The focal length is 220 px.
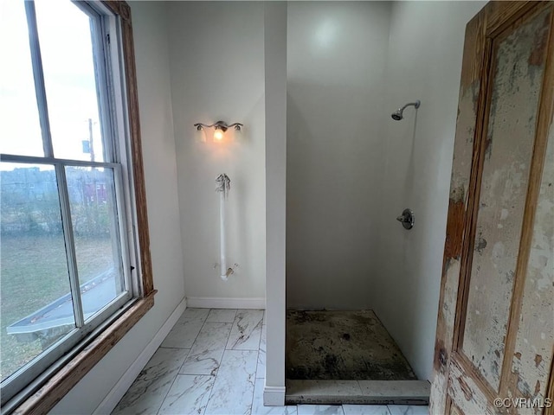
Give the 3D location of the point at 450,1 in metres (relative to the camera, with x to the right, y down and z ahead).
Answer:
(0.97, -1.16, 1.23)

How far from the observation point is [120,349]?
137 centimetres

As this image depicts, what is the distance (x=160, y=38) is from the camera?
1841 mm

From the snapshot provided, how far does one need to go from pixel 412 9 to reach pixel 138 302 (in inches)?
113

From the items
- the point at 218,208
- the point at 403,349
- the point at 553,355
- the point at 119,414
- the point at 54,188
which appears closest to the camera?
the point at 553,355

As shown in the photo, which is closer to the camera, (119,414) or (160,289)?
(119,414)

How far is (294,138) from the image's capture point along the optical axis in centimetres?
204

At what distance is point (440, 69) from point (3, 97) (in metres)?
2.11

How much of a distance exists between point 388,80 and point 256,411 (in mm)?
2644

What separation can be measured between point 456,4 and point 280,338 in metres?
2.07

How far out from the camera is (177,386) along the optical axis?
144 centimetres

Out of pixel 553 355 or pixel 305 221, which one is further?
pixel 305 221

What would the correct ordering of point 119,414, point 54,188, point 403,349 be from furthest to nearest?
point 403,349
point 119,414
point 54,188

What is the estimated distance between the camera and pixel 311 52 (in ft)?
6.34

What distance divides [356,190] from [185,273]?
1917 millimetres

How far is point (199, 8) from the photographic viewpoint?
1921mm

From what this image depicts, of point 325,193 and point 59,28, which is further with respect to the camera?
point 325,193

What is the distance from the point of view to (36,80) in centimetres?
96

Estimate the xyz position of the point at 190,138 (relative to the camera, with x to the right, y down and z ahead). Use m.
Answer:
(-0.83, -0.65, 2.08)

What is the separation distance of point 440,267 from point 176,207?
2.14 meters

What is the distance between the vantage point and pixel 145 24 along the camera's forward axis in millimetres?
1658

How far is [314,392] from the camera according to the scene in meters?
1.33

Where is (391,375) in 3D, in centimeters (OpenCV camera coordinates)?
(79, 117, 151)
